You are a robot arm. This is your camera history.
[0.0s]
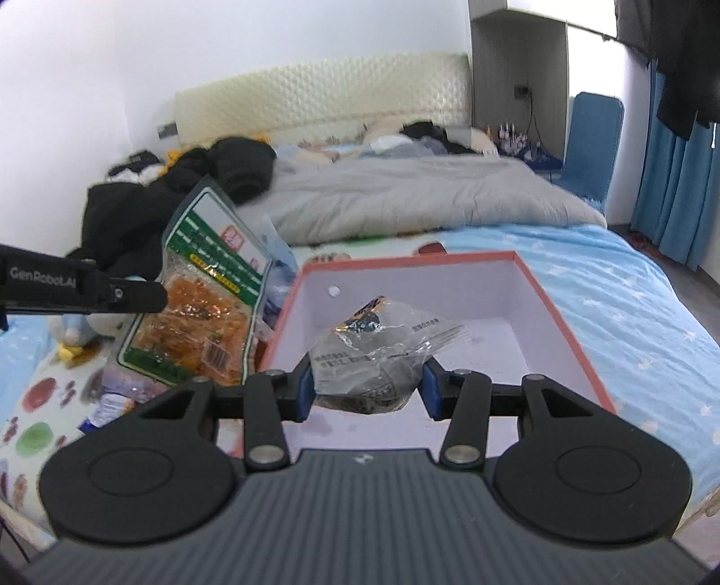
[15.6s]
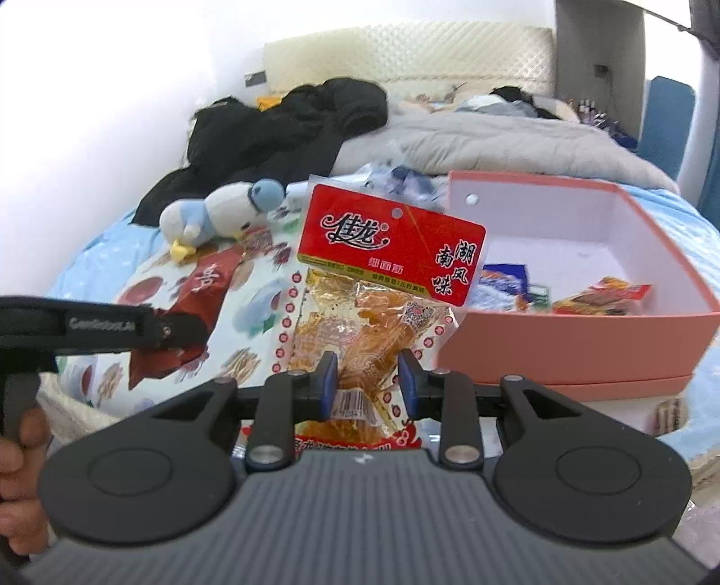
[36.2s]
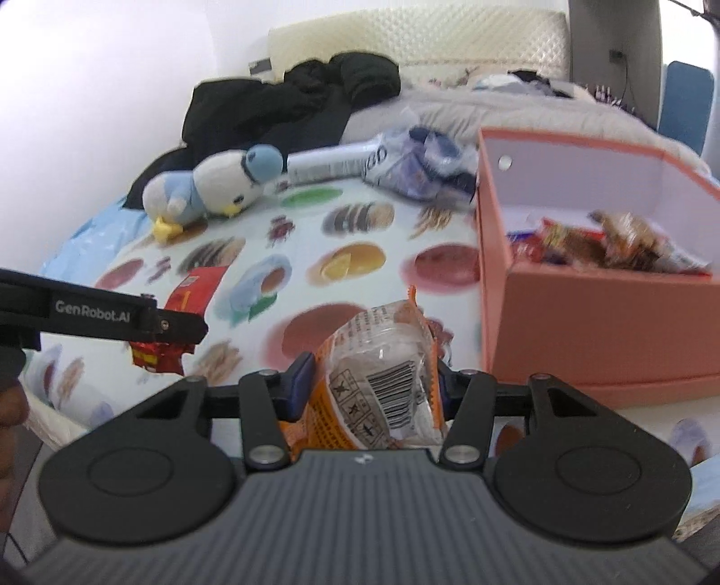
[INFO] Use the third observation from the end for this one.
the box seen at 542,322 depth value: 0.3 m
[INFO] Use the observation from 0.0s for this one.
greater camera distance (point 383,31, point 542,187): Point 383,31
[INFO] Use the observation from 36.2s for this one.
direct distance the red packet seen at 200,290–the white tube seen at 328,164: 0.4 m
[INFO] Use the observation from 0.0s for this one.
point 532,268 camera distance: 0.6 m
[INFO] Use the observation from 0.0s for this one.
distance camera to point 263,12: 1.4 m
